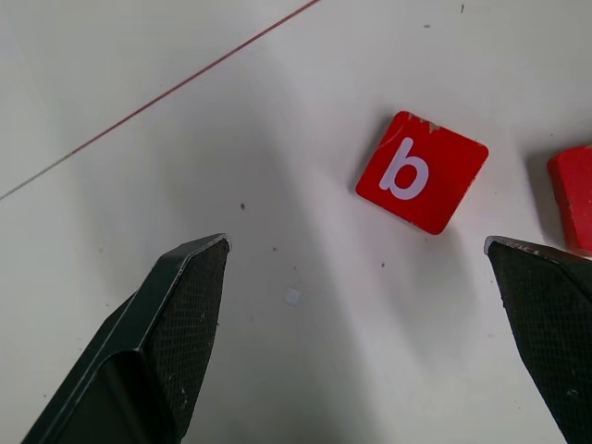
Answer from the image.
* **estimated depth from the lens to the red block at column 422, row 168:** 12.0 cm.
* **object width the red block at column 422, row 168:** 3.2 cm.
